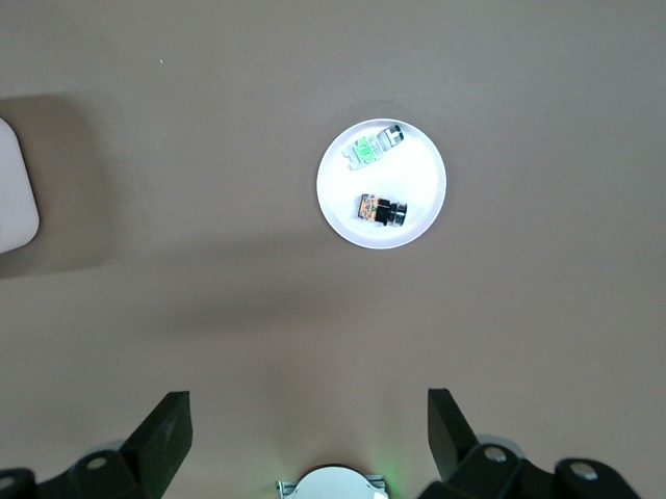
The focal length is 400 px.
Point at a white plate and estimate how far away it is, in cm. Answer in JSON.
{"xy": [410, 174], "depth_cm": 58.5}
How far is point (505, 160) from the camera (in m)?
0.581
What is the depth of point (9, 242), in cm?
54.0
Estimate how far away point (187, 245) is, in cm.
61.4
